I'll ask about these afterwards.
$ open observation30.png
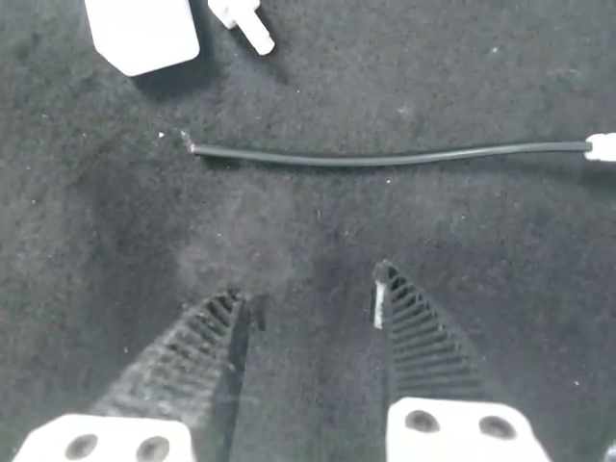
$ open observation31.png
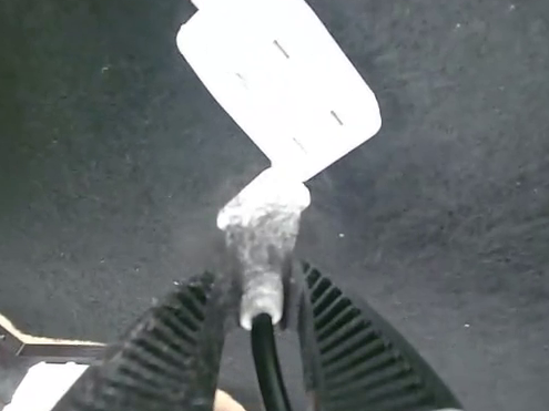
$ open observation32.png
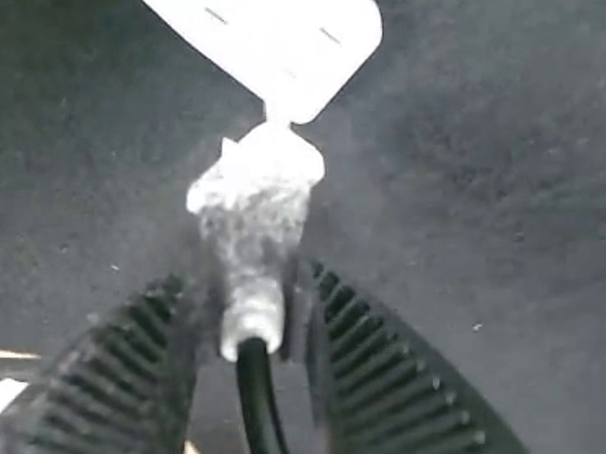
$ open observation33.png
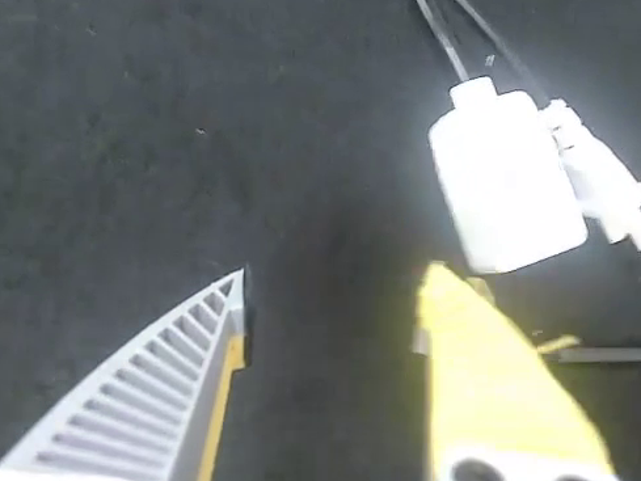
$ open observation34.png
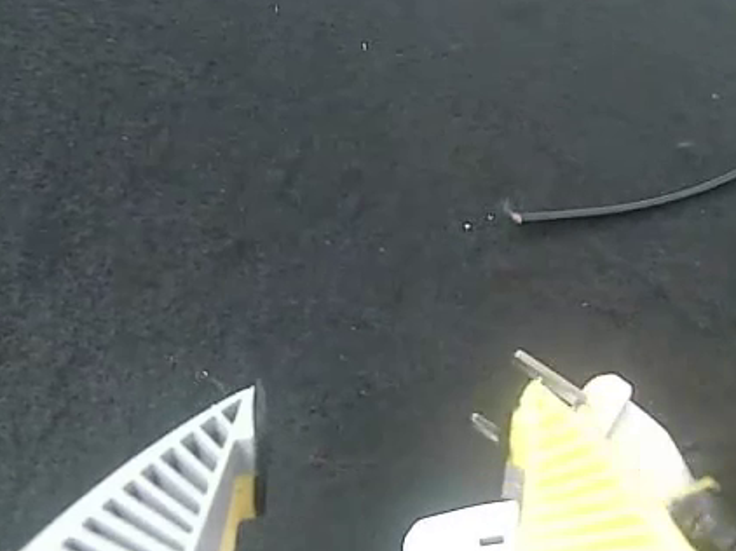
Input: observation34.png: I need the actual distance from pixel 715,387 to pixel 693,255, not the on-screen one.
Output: 0.049 meters
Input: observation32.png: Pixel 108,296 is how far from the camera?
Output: 0.224 meters
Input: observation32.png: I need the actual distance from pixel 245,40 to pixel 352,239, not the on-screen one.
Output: 0.074 meters
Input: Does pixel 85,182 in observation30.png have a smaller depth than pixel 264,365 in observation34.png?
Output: yes
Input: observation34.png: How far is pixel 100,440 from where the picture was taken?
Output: 0.202 meters
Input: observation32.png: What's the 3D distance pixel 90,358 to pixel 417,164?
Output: 0.113 meters
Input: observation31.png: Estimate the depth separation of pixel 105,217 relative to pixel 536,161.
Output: 0.030 meters
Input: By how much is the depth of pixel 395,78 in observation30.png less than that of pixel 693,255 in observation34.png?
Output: 0.113 meters
